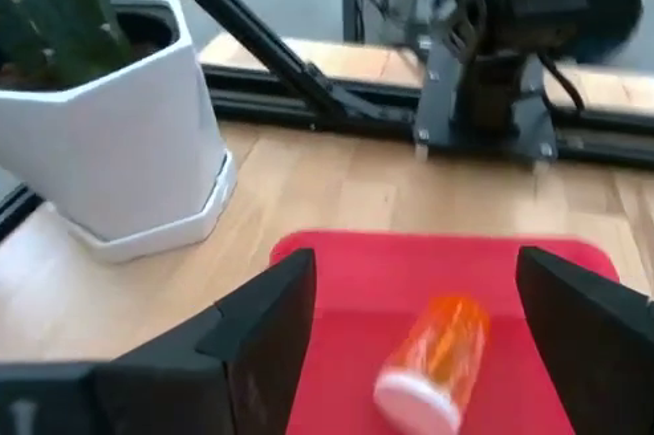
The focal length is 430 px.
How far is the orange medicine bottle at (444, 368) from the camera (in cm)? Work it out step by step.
True size ~ 4.1 cm
Edge pixels: (395, 352), (475, 378)
Size in pixels = sqrt((475 - 395)**2 + (378 - 352)**2) = 84 px
Depth = focal length * true size / size in pixels = 430 * 4.1 / 84 = 21.0 cm
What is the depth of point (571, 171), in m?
0.38
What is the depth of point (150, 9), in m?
0.28
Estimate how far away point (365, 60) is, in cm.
51.1
